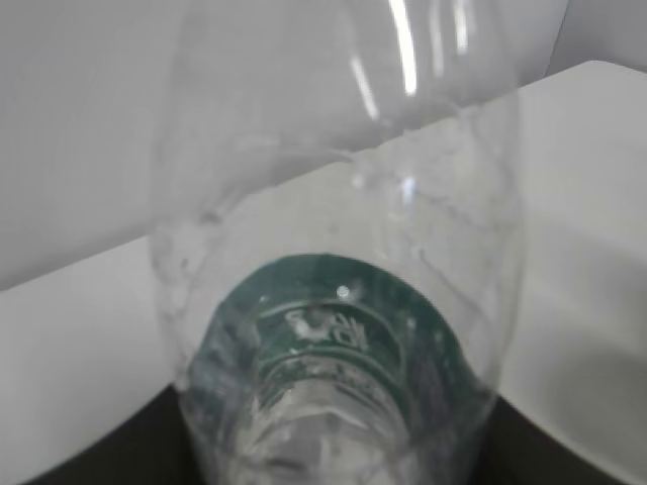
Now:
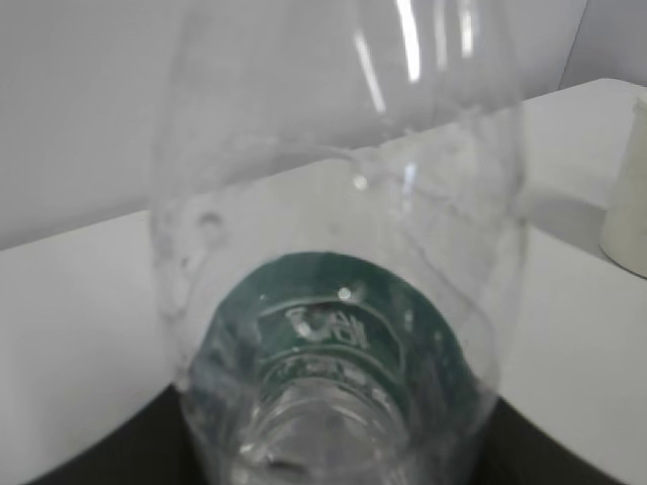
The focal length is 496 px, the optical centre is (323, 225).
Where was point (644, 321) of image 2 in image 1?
[620, 339]
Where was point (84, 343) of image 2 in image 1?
[114, 389]
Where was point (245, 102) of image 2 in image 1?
[245, 132]
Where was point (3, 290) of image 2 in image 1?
[37, 340]
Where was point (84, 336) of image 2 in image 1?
[114, 383]
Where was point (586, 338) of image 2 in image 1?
[566, 360]
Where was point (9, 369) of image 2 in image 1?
[52, 419]
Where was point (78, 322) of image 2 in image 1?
[107, 369]
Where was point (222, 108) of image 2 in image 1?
[224, 140]
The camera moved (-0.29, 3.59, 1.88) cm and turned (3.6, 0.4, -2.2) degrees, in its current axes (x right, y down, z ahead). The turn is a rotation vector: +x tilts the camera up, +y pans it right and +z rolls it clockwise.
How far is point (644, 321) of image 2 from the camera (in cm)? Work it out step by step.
In image 1: (620, 339)
Lens distortion: small
With the camera's turn undone = (620, 339) rotated by (-3.6, -0.4, 2.2) degrees = (615, 383)
Shift in y = 383 - 321 = 62 px
Pixels from centre = 383 - 225 = 158 px
Depth = (focal length * move down - pixels from centre * move ahead) / shift = (496 * 3.59 - 158 * 1.88) / 62 = (1780.64 - 297.04) / 62 = 1483.6 / 62 = 23.9 cm
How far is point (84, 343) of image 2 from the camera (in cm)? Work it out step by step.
In image 1: (114, 389)
Lens distortion: small
With the camera's turn undone = (114, 389) rotated by (-3.6, -0.4, 2.2) degrees = (98, 416)
Shift in y = 416 - 343 = 73 px
Pixels from centre = 416 - 225 = 191 px
Depth = (focal length * move down - pixels from centre * move ahead) / shift = (496 * 3.59 - 191 * 1.88) / 73 = (1780.64 - 359.08) / 73 = 1421.56 / 73 = 19.5 cm
